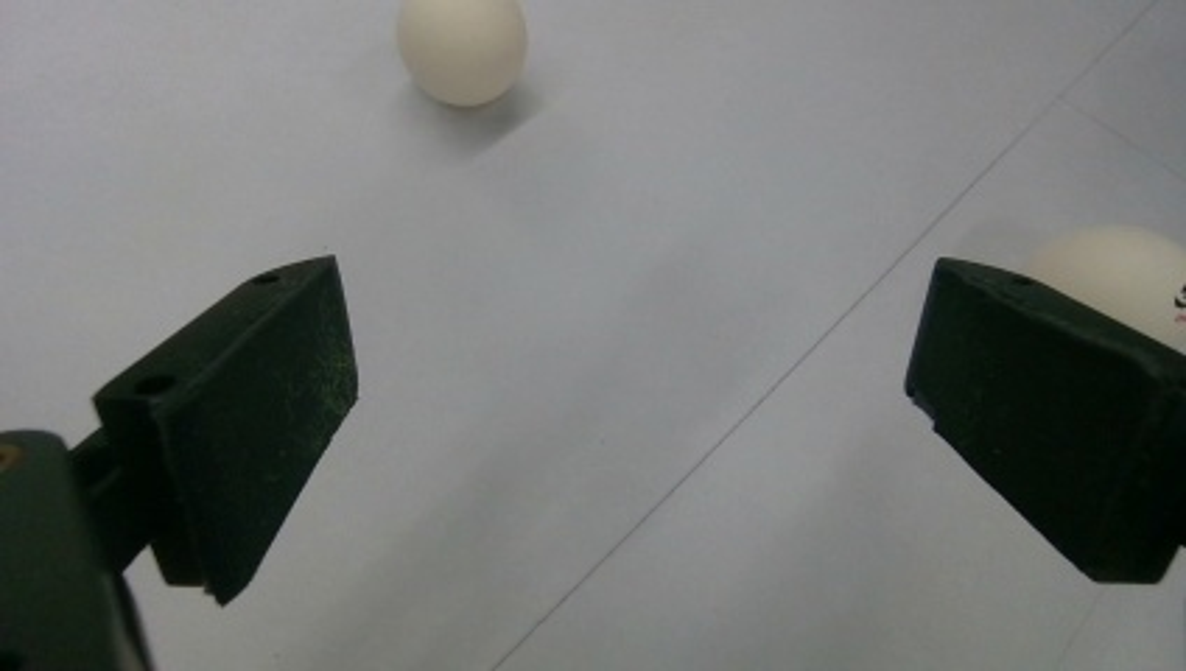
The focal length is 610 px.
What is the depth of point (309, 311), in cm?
8.2
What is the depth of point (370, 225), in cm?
18.1
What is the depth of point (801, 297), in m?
0.180
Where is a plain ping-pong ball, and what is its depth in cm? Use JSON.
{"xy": [460, 34], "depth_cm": 17.3}
